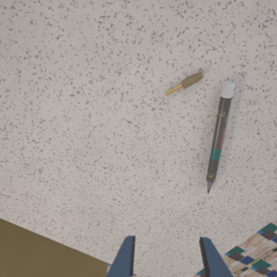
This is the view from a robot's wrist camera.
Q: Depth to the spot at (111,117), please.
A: Roughly 25.9 cm.
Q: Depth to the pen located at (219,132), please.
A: Roughly 25.4 cm.
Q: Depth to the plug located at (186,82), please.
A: Roughly 23.0 cm.
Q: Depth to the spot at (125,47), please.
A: Roughly 22.3 cm.
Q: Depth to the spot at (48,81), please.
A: Roughly 24.1 cm.
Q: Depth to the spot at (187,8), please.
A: Roughly 20.6 cm.
